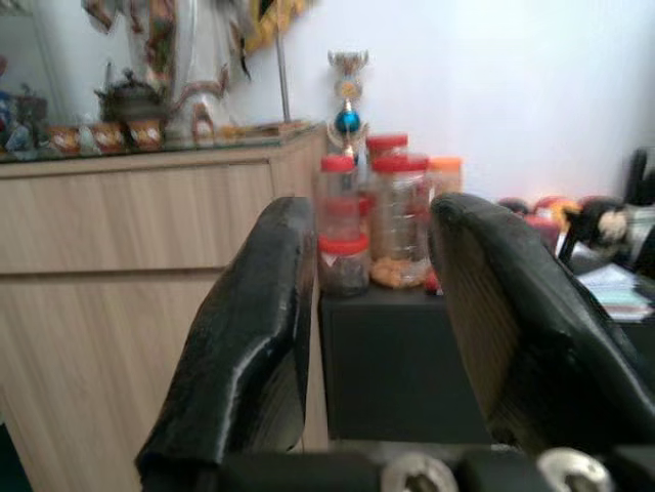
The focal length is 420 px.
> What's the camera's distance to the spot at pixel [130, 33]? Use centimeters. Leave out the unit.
84.6
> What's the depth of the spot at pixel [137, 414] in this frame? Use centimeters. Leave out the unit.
74.9
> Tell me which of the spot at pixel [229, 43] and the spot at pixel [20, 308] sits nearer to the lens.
spot at pixel [20, 308]
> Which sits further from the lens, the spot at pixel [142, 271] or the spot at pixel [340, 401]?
spot at pixel [340, 401]
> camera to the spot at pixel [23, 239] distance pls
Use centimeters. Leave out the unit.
64.3
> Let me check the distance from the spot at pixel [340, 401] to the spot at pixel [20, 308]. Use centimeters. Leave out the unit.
61.3
